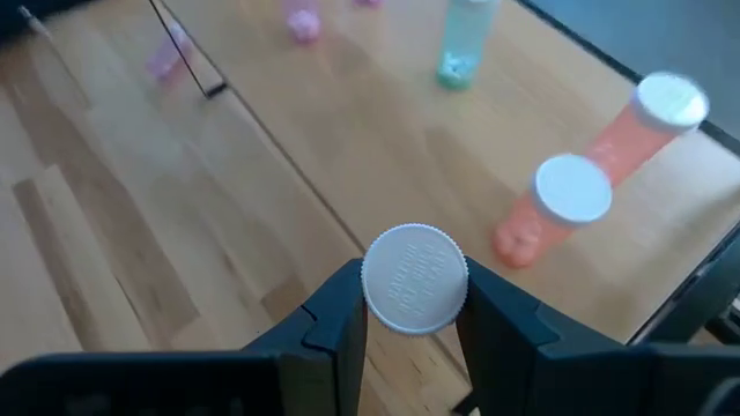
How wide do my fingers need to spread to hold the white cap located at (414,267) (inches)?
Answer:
Approximately 1.0 in
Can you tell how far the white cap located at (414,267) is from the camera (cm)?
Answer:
Approximately 8.7 cm
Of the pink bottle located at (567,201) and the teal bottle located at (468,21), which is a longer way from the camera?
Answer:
The teal bottle
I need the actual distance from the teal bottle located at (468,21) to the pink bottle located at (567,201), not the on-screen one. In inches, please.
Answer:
Approximately 4.3 in
